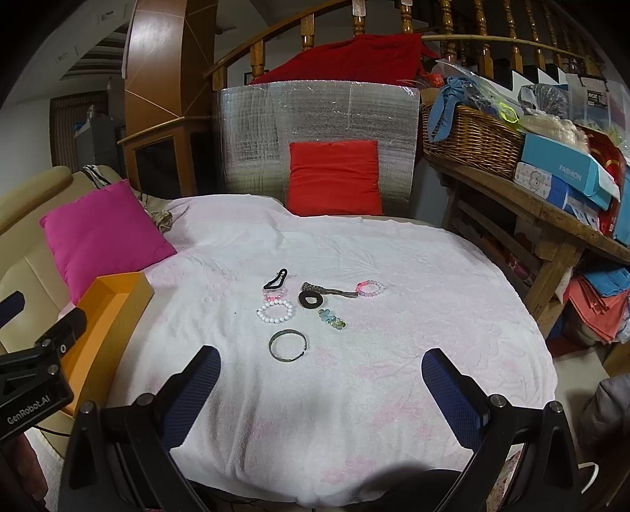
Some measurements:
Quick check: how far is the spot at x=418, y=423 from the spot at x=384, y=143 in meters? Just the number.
1.143
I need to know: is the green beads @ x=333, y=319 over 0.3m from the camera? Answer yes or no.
yes
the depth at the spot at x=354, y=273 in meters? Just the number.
0.551
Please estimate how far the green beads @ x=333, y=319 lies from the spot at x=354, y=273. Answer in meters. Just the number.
0.157
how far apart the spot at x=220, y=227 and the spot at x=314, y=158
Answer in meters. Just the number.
0.547
